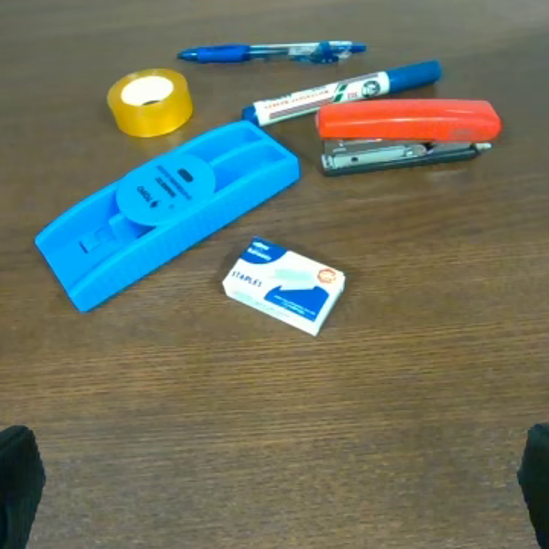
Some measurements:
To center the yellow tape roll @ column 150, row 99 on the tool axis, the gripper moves 9.3 cm left and 3.2 cm up.
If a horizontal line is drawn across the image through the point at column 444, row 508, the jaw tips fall above it.
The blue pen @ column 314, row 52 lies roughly 33.9 cm from the fingertips.
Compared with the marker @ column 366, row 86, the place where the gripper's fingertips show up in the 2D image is lower.
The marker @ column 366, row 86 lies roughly 28.7 cm from the fingertips.
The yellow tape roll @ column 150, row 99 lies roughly 29.9 cm from the fingertips.
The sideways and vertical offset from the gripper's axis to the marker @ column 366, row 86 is 5.2 cm right and 4.1 cm up.
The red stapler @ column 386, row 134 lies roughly 21.9 cm from the fingertips.
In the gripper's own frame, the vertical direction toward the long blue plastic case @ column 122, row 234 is down.
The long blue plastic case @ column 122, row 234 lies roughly 19.1 cm from the fingertips.
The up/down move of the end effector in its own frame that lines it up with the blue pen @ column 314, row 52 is 6.0 cm up.
